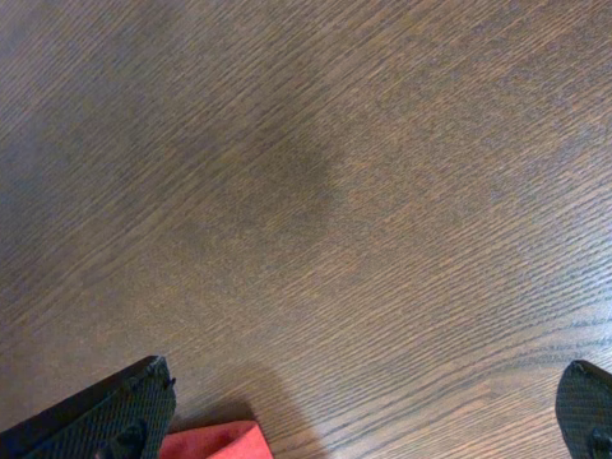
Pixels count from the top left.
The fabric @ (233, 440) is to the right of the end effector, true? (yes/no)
No
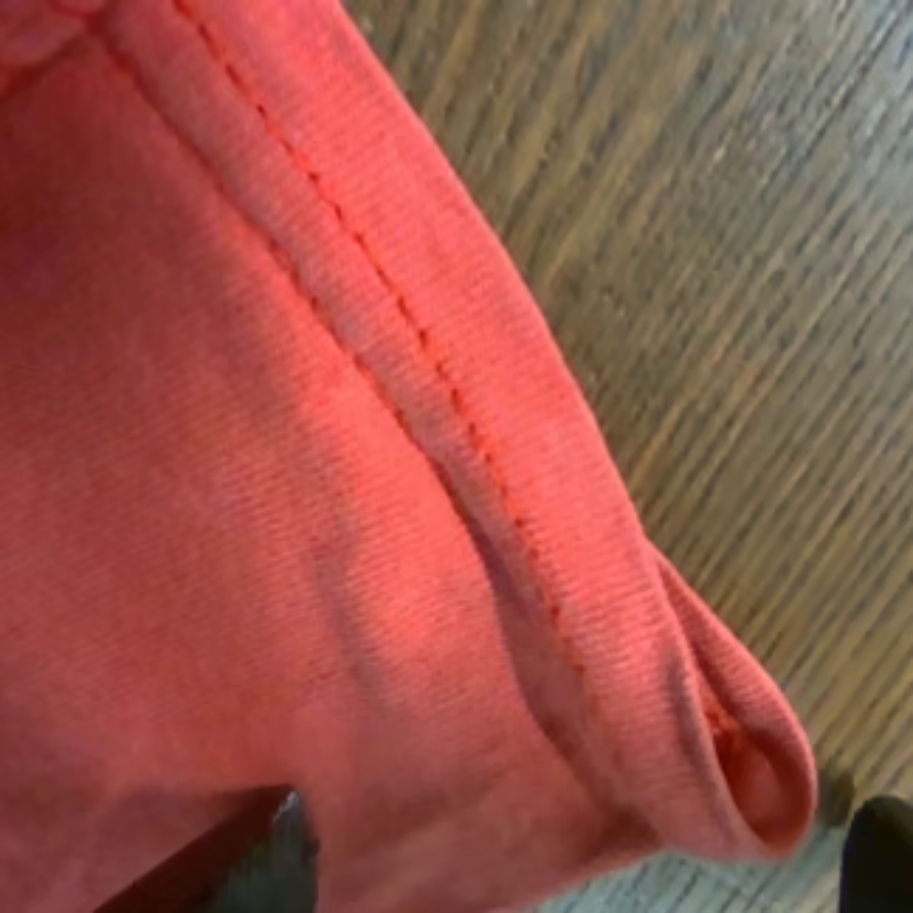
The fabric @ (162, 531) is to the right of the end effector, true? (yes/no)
No
